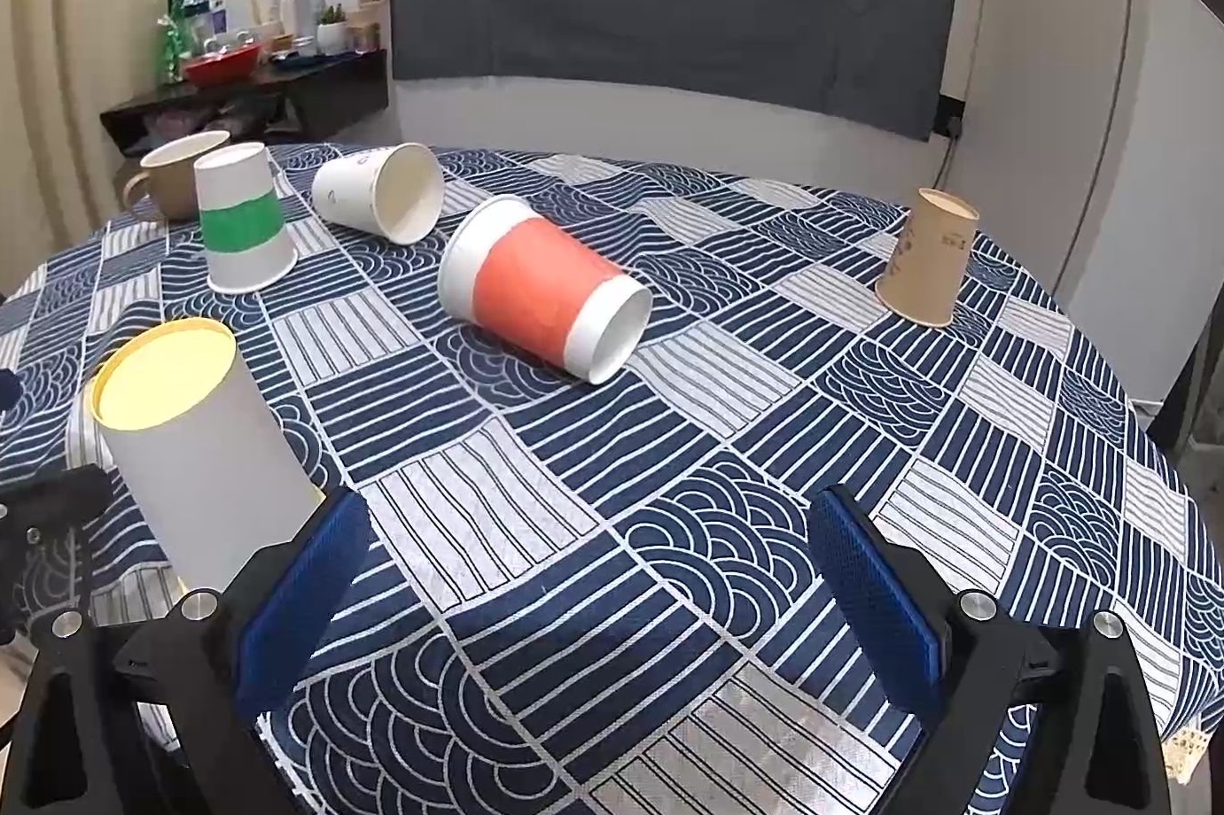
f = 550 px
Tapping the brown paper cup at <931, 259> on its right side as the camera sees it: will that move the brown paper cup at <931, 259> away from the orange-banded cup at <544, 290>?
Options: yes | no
no

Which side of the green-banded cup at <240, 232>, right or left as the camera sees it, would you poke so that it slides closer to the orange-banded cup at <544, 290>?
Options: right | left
left

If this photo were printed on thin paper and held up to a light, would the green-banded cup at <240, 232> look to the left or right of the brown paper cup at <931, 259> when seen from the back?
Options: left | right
right

